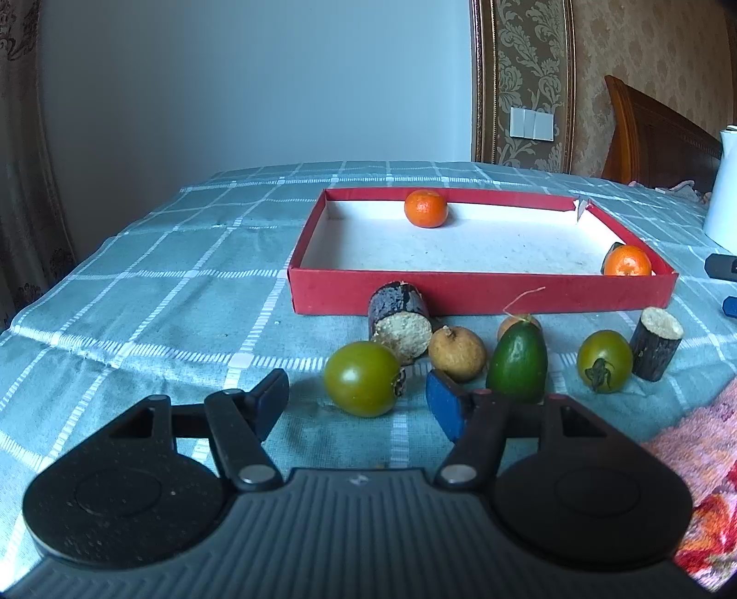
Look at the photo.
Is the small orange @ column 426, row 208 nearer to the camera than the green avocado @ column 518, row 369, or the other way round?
green avocado

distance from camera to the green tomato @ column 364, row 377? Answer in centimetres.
14.1

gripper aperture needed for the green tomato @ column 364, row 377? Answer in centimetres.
3.4

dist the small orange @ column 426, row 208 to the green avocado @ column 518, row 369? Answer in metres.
0.215

